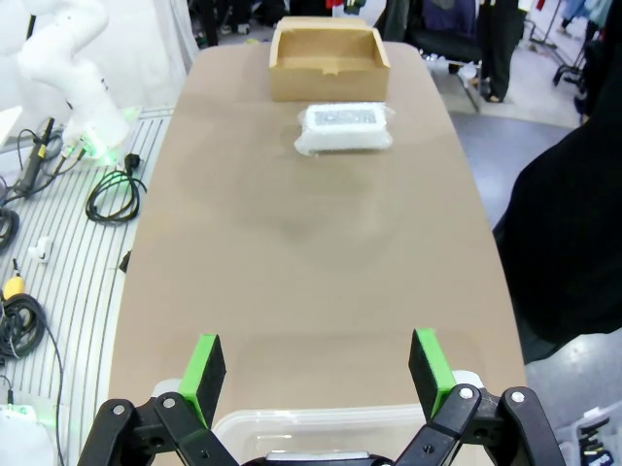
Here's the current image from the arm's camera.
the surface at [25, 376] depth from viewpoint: 52.4 cm
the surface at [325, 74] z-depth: 65.8 cm
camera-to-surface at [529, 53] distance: 270.6 cm
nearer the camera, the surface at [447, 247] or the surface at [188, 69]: the surface at [447, 247]
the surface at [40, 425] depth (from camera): 45.9 cm
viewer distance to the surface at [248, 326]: 46.9 cm
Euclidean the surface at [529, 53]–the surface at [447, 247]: 348.6 cm
